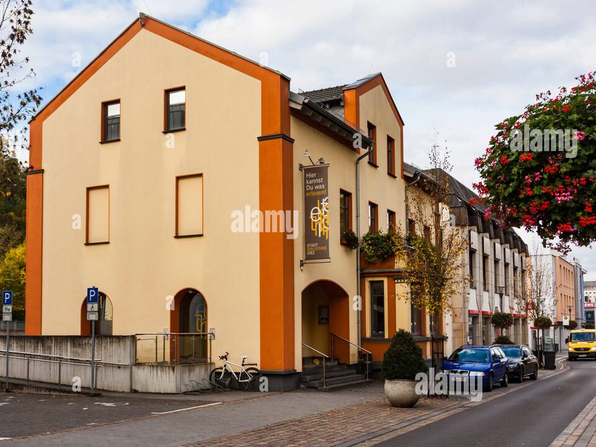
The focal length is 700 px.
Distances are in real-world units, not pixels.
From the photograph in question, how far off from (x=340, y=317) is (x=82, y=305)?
884 centimetres

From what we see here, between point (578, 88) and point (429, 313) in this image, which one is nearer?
point (578, 88)

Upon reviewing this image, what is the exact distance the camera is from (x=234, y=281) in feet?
67.5

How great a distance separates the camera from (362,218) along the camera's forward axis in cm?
2578

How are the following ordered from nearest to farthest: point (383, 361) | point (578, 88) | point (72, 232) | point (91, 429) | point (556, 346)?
1. point (578, 88)
2. point (91, 429)
3. point (383, 361)
4. point (72, 232)
5. point (556, 346)

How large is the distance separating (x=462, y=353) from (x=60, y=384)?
12.6m

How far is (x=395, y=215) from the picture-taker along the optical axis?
97.4 feet

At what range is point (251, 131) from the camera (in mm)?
20913

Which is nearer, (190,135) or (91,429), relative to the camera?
(91,429)

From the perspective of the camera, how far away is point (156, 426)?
12.6 m

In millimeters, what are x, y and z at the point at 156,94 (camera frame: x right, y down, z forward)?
(-4570, -4171, 22571)

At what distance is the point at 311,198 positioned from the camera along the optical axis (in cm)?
2114

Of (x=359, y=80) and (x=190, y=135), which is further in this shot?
(x=359, y=80)

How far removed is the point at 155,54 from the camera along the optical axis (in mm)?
22856

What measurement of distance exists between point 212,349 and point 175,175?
18.3 ft

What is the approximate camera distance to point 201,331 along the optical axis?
22.4m

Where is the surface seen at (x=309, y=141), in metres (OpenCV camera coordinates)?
(0.37, -2.61, 22.39)

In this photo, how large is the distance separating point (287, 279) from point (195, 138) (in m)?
5.46

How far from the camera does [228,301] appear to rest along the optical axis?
20.6 meters

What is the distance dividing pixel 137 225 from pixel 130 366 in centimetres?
518

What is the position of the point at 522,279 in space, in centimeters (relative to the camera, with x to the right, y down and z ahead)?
(1787, 448, 5651)

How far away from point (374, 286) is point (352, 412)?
1036 centimetres

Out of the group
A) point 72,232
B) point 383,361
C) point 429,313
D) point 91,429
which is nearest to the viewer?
point 91,429
